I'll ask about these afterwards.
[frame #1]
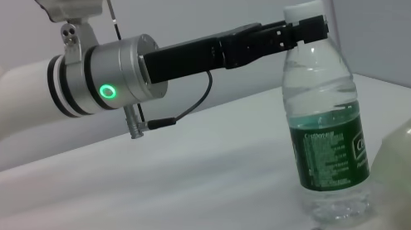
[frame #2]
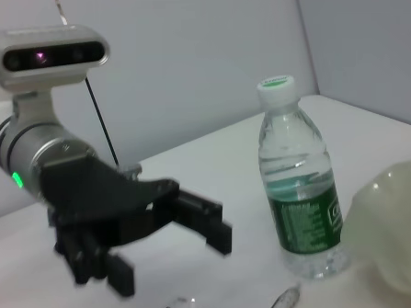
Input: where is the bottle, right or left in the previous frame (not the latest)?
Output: right
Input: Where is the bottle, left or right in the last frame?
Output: right
